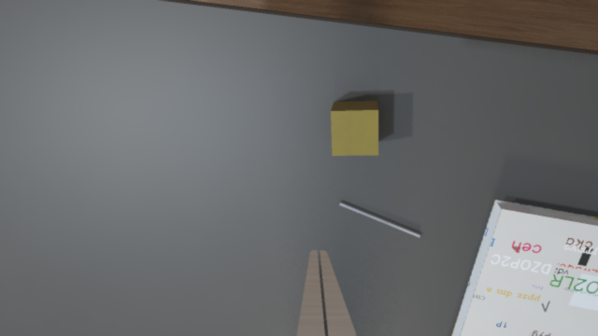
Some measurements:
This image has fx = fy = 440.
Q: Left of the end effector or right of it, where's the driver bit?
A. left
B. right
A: B
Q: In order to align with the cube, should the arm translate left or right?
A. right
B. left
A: A
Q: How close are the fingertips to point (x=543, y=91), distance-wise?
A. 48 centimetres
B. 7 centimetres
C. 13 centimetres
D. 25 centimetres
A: D
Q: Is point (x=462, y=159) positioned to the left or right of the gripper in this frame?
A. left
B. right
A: B
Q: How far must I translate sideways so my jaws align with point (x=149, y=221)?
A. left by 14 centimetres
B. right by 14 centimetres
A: A
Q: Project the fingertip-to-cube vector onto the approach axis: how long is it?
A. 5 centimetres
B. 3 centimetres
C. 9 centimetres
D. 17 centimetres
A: D
